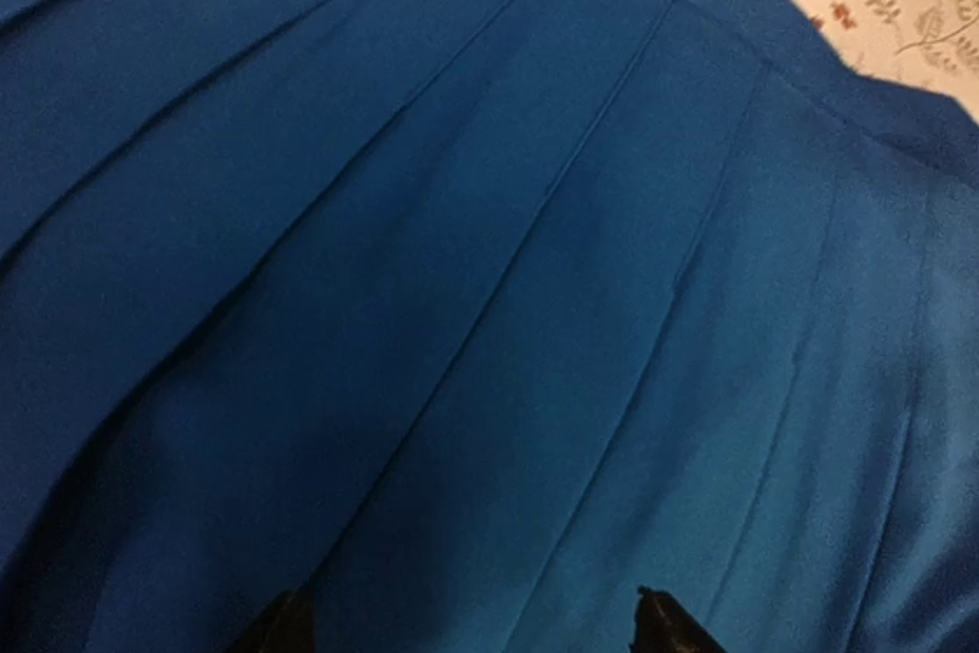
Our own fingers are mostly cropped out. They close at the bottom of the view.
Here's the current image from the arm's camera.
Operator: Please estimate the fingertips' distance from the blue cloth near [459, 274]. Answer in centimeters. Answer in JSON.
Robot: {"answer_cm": 8.7}
